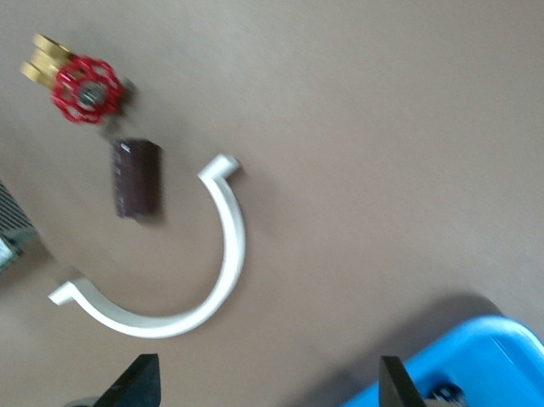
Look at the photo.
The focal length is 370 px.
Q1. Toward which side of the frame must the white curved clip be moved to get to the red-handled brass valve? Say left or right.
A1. left

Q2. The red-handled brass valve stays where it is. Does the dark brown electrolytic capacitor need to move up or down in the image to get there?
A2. up

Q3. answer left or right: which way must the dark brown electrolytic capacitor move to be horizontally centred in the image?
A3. right

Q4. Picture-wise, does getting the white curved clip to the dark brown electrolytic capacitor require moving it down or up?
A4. up

